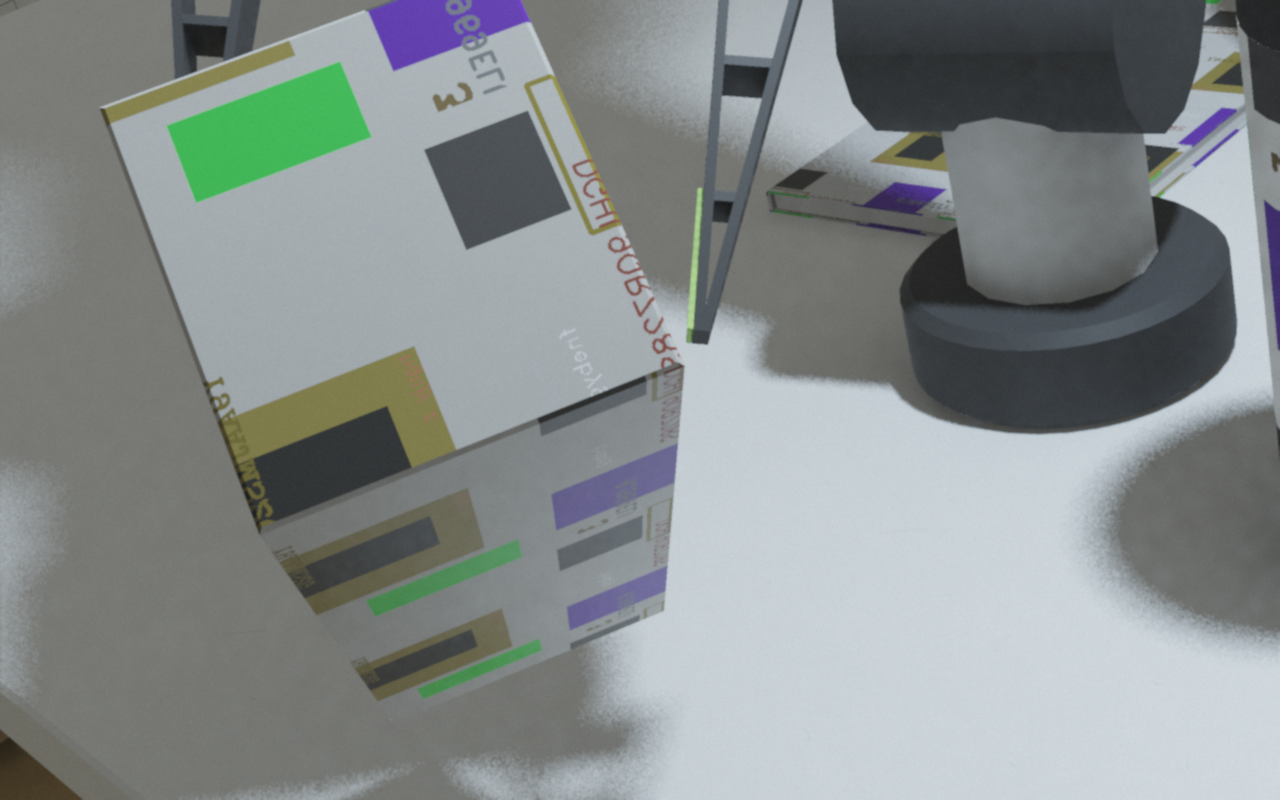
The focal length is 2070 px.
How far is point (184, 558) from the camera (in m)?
0.717
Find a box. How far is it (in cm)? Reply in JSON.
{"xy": [418, 338], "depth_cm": 31.7}
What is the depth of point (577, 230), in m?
0.322
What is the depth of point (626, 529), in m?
0.400
